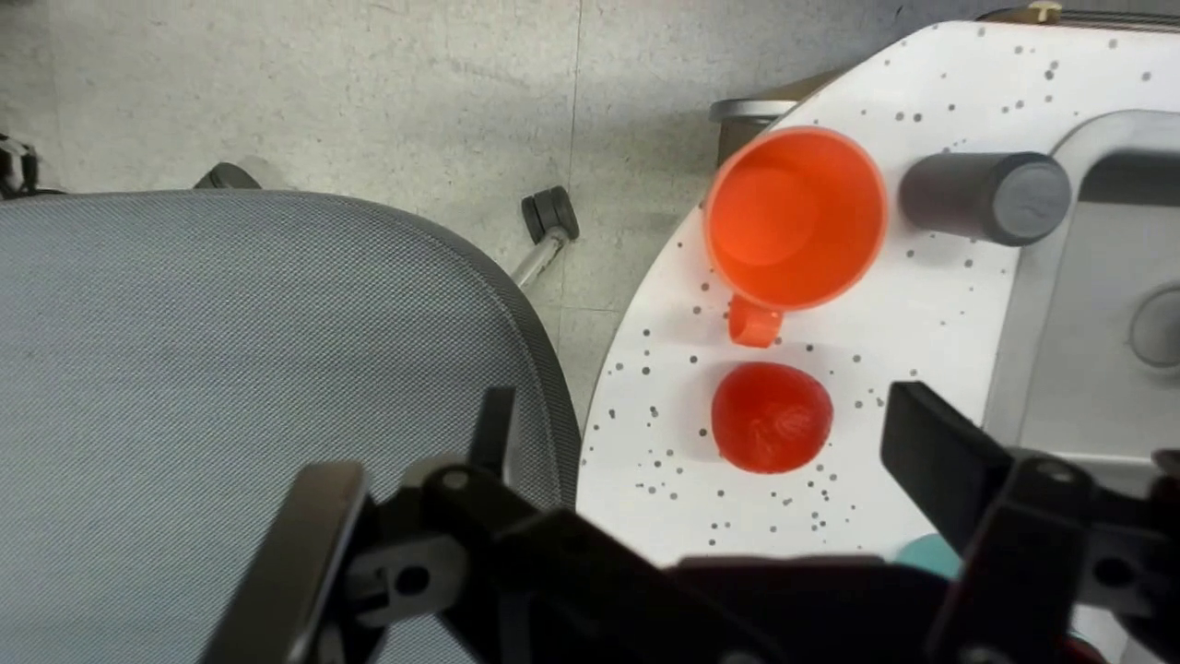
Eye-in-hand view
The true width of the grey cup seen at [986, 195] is 2.8 centimetres.
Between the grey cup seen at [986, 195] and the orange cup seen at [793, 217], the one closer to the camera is the grey cup.
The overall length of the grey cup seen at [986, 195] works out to 5.7 centimetres.
